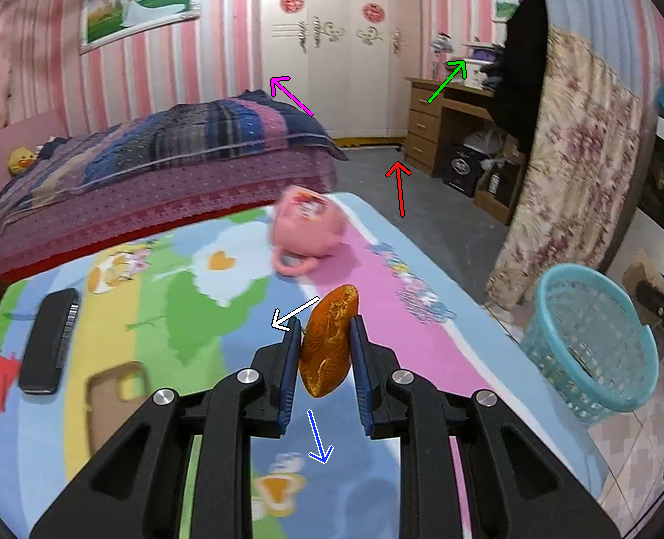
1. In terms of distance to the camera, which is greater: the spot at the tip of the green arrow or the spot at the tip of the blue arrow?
The spot at the tip of the green arrow
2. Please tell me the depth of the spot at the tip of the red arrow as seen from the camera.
212 centimeters
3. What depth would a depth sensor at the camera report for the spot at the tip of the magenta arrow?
183 centimeters
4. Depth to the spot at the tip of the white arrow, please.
25 centimeters
